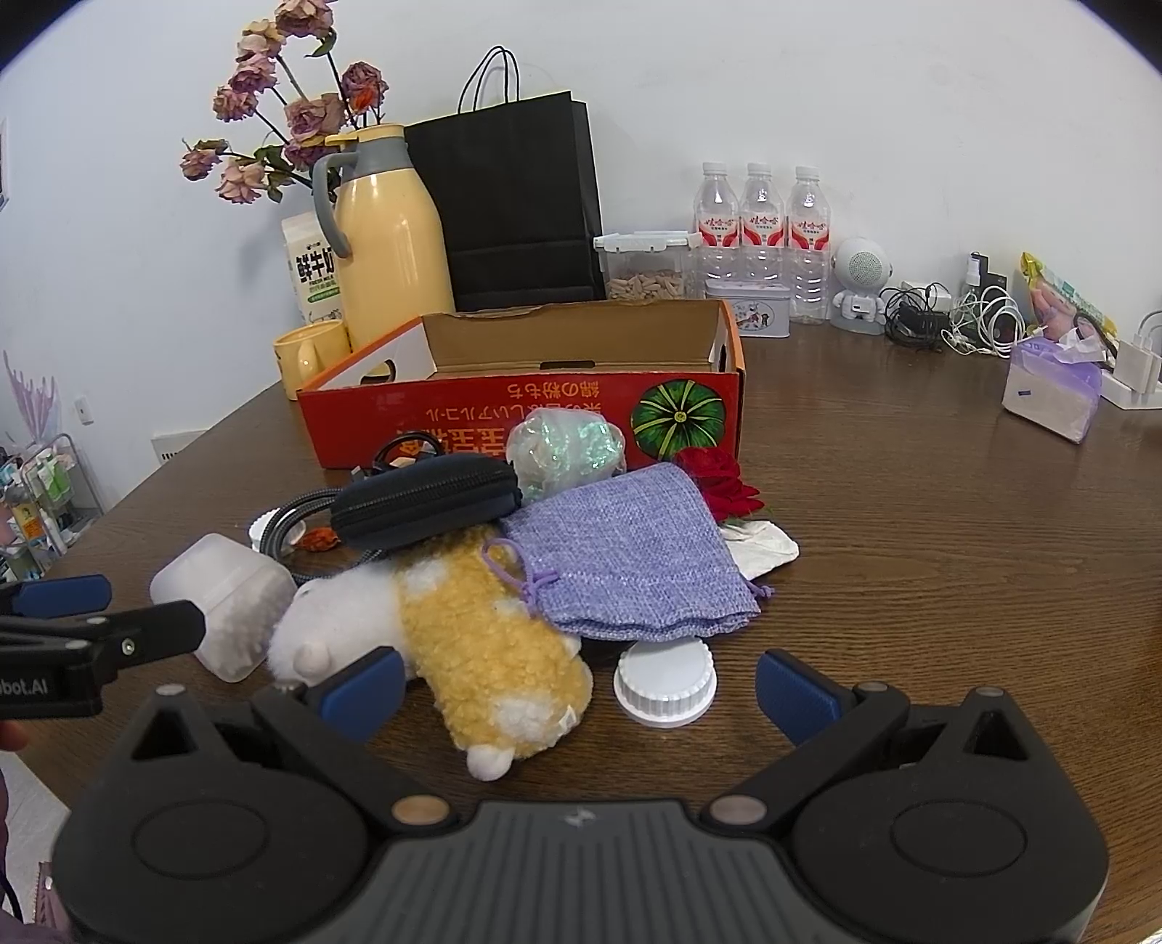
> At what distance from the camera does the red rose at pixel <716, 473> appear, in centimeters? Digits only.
28.9
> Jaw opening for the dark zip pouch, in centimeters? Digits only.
2.8
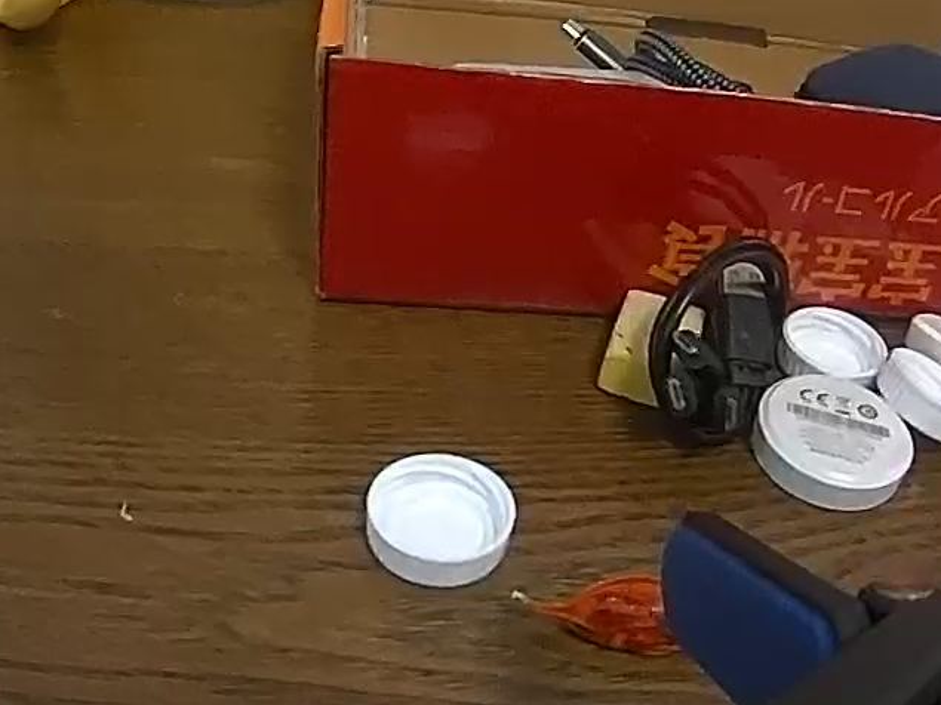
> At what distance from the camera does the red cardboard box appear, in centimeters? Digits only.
26.6
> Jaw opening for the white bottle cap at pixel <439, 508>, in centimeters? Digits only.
3.1
